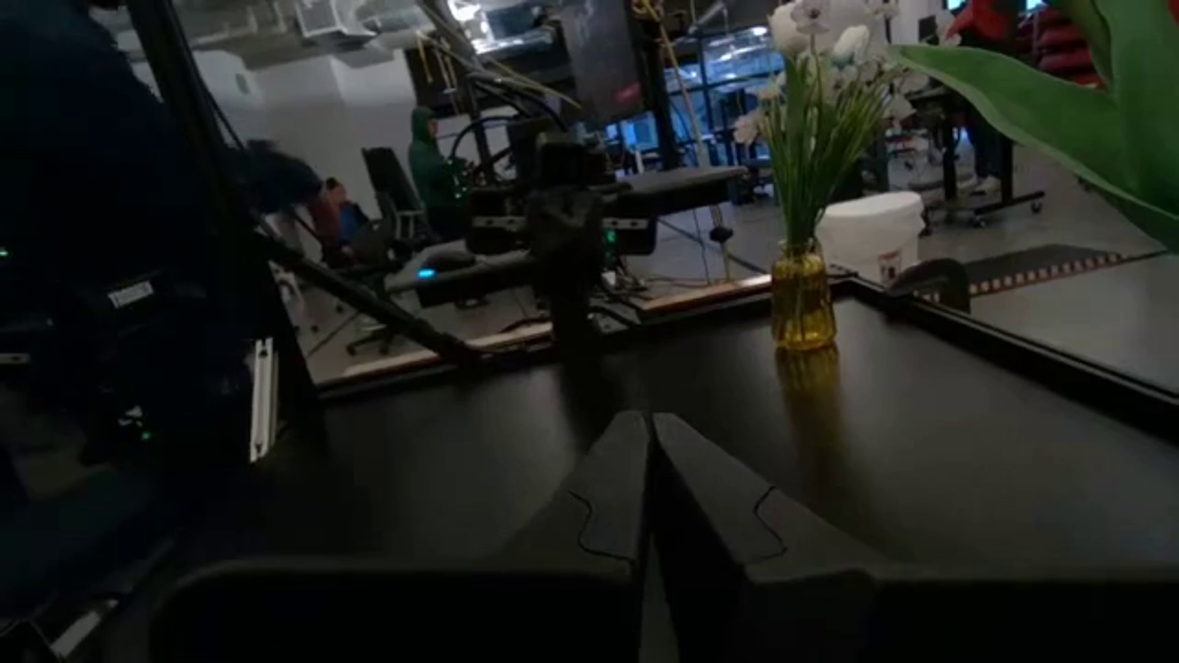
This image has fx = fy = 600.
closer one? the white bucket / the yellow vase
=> the yellow vase
